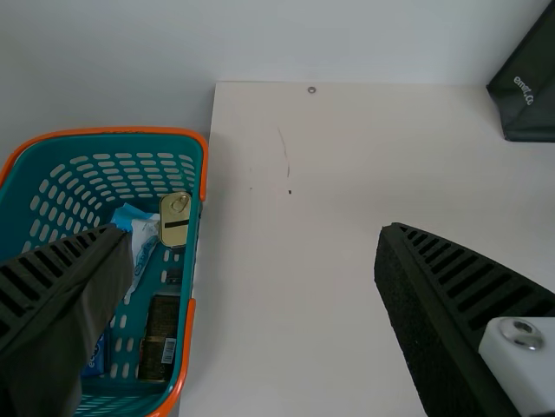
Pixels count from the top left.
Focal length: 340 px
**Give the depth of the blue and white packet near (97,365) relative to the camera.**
~49.6 cm

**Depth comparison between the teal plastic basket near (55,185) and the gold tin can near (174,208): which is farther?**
The gold tin can

